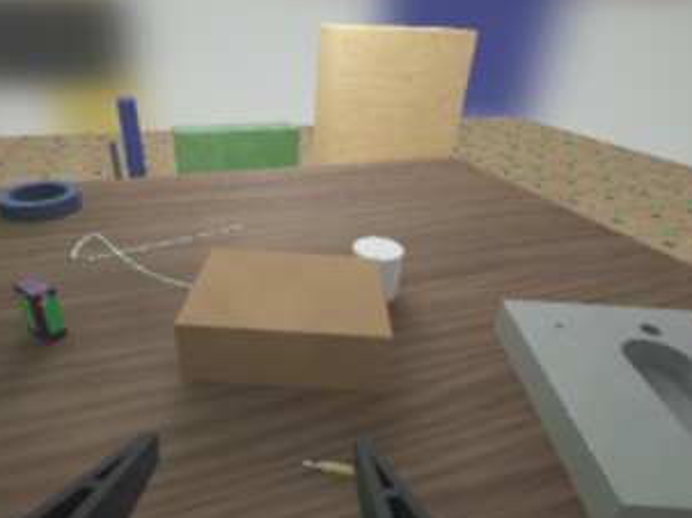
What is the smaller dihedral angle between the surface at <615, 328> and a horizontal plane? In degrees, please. 1
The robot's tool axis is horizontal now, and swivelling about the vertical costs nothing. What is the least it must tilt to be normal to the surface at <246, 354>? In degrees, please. 0
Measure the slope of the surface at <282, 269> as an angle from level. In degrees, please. 0
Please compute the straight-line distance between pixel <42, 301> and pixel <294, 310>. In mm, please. 213
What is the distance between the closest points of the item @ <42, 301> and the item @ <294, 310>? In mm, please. 116
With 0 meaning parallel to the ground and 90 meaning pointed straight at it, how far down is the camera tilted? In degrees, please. 27
